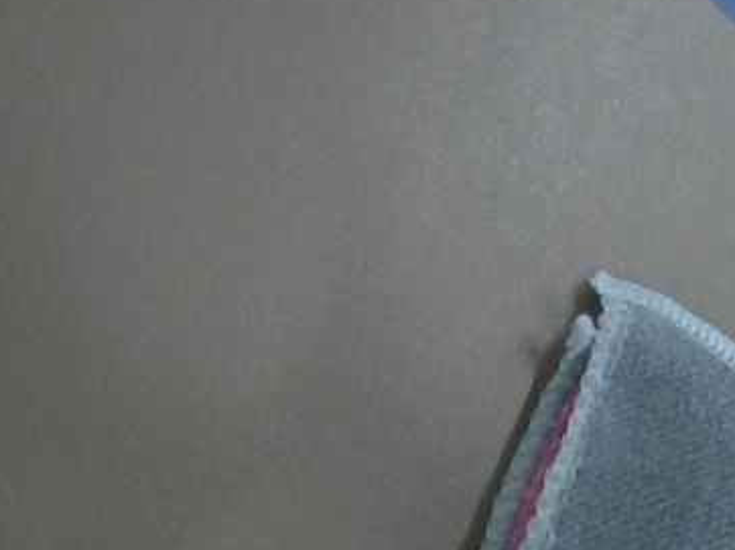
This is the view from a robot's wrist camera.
Q1. Work out how far the surface at (492, 410) is from the camera's viewpoint. A rough figure will do.
A1. around 171 mm

Q2. What's the range from the camera to the surface at (240, 226)? A rough figure will do.
A2. around 158 mm

Q3. Let me check the distance from the surface at (368, 230) to the surface at (240, 226). A rough figure will do.
A3. around 23 mm

Q4. The surface at (368, 230) nearer to the lens than the surface at (717, 256)?
A4. yes

Q5. I want to know how far the surface at (17, 165) is from the camera. A rough figure will do.
A5. around 146 mm

Q6. Distance from camera to the surface at (323, 220): does it exceed 300 mm?
A6. no

